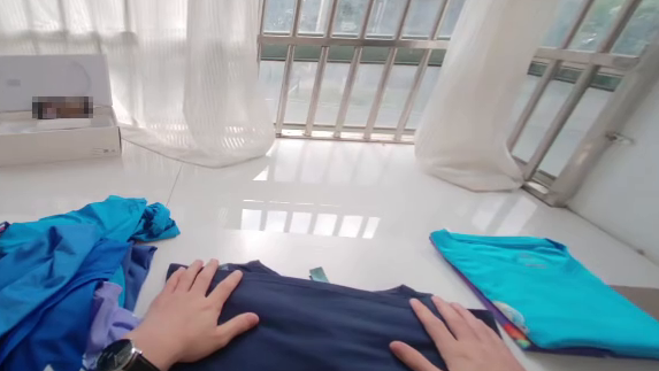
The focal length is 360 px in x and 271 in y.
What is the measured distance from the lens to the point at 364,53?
3.592ft

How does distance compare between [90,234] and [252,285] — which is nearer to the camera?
[90,234]

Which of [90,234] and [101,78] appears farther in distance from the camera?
[101,78]

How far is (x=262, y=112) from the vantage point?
1051mm

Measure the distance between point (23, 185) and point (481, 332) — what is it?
1480mm

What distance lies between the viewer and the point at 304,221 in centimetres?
154.9

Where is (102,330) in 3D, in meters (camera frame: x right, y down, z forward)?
(-0.229, 0.200, 0.355)

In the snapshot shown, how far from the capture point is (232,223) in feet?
4.864

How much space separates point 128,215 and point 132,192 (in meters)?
0.815

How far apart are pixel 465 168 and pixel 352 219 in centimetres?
60.4

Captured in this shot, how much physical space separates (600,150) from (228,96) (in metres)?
0.871

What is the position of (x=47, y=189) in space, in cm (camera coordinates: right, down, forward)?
(-109.6, 5.3, 119.6)

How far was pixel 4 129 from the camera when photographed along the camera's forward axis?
0.796 m

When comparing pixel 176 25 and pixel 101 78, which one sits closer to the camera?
pixel 176 25

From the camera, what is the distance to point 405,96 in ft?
4.027

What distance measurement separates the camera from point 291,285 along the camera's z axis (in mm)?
538

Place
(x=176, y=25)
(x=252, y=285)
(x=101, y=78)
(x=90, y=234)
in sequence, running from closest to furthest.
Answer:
(x=90, y=234) → (x=252, y=285) → (x=176, y=25) → (x=101, y=78)

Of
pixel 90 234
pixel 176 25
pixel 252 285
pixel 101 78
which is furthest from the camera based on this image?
pixel 101 78

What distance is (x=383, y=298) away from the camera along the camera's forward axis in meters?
0.547

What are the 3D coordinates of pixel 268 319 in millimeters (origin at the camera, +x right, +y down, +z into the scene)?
(-77, 209, 471)

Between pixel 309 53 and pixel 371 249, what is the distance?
77.6 centimetres

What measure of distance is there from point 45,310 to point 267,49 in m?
0.996

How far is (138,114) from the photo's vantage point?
3.390 feet
